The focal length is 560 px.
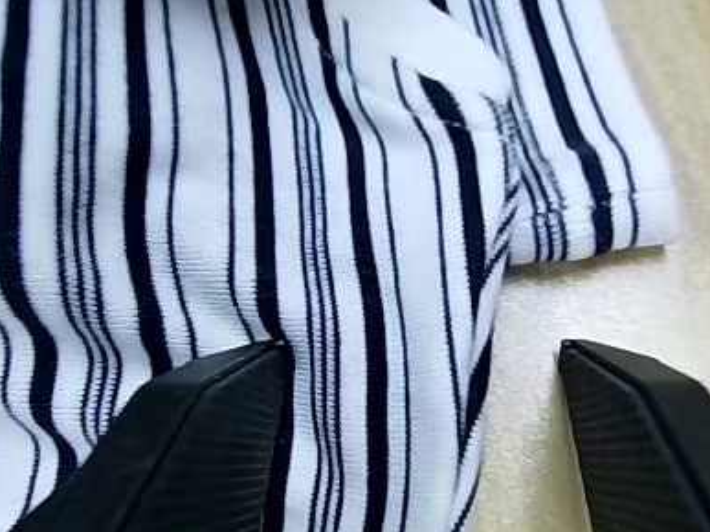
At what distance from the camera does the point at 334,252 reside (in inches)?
3.88

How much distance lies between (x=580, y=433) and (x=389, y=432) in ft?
0.105

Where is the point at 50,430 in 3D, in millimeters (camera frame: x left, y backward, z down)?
(50, -97, 27)

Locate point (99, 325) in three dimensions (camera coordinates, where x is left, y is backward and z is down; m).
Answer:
(0.042, -0.101, 0.010)

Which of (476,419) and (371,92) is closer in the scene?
(476,419)

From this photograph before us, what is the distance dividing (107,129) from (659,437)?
0.104 m

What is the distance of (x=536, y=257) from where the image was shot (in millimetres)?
100

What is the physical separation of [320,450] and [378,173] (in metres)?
0.049

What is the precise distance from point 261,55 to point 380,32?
0.023 m

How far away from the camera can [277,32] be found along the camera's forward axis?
116 mm

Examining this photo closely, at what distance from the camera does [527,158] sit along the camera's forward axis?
0.342 ft

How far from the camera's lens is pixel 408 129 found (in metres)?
0.104

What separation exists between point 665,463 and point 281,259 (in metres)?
0.068

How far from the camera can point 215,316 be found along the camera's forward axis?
100 millimetres

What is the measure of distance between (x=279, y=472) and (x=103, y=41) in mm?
87

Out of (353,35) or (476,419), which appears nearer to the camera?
(476,419)

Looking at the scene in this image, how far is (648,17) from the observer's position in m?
0.120

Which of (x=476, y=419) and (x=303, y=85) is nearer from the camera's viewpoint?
(x=476, y=419)

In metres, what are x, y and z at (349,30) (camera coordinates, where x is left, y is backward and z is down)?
(0.001, -0.114, -0.045)

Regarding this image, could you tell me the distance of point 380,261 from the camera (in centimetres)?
9.7

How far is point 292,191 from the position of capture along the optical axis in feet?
0.340
